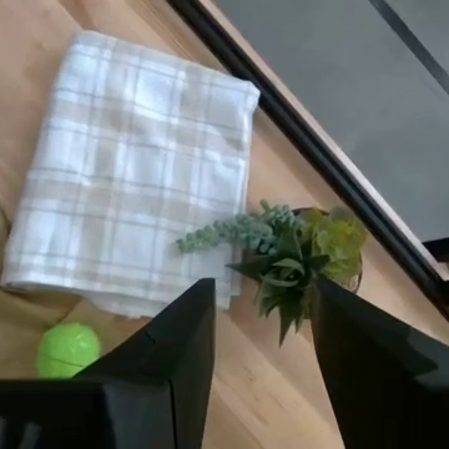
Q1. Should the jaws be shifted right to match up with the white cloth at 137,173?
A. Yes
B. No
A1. B

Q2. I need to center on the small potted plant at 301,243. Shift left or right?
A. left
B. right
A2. B

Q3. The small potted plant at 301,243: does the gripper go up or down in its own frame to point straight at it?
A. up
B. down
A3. B

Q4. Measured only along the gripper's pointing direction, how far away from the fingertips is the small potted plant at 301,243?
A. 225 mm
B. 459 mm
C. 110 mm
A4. A

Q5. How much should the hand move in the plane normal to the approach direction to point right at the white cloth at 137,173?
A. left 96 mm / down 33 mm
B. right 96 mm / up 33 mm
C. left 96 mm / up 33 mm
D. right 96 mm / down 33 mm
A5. A

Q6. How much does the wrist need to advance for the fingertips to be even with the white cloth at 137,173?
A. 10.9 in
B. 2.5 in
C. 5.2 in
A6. A

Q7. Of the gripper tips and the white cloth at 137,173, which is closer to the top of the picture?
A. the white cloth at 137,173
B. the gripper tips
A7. A

